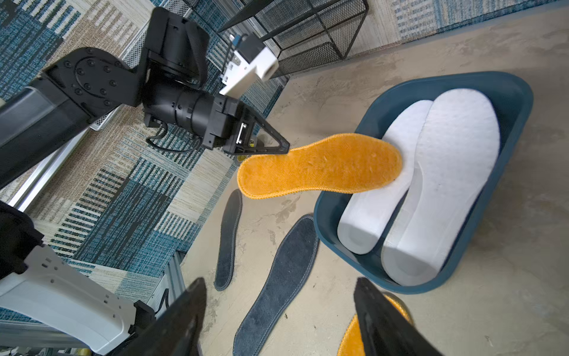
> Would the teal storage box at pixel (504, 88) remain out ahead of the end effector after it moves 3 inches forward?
yes
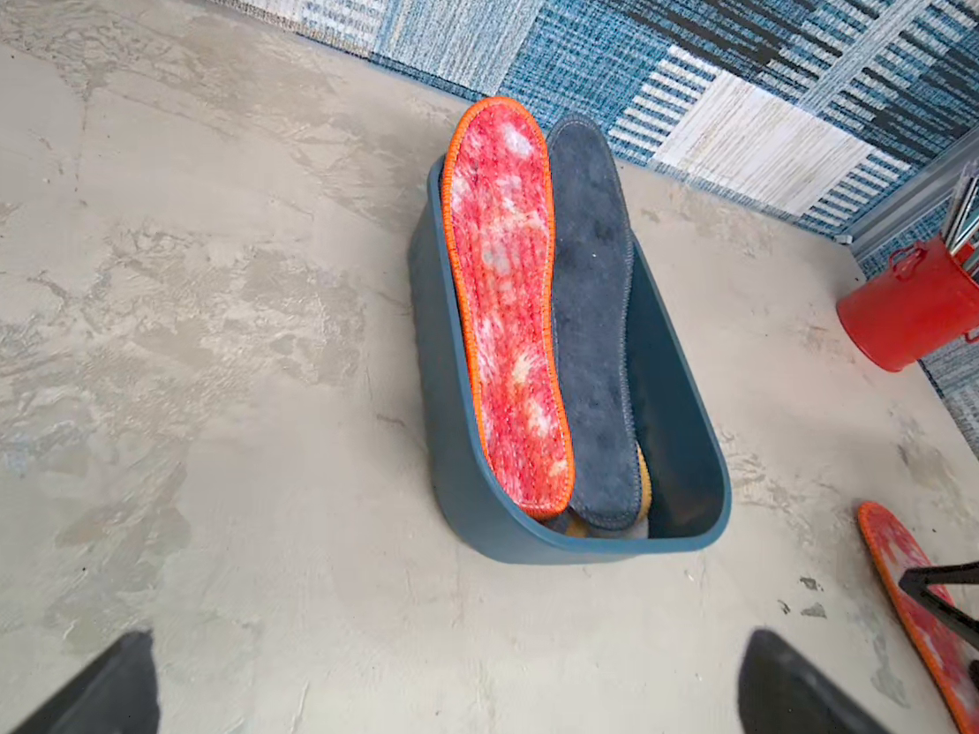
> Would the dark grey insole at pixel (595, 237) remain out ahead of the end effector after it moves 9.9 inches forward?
yes
